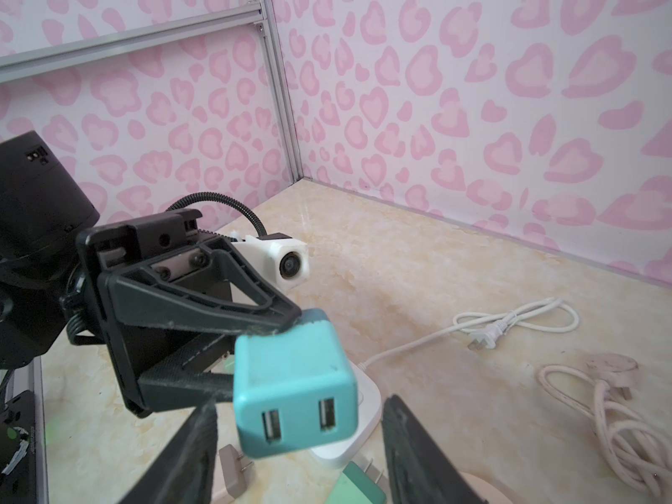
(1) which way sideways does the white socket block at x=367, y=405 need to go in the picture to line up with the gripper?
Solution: Left.
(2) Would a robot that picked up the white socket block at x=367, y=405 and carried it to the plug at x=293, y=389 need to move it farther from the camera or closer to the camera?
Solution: Closer.
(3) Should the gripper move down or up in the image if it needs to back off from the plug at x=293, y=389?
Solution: Down.
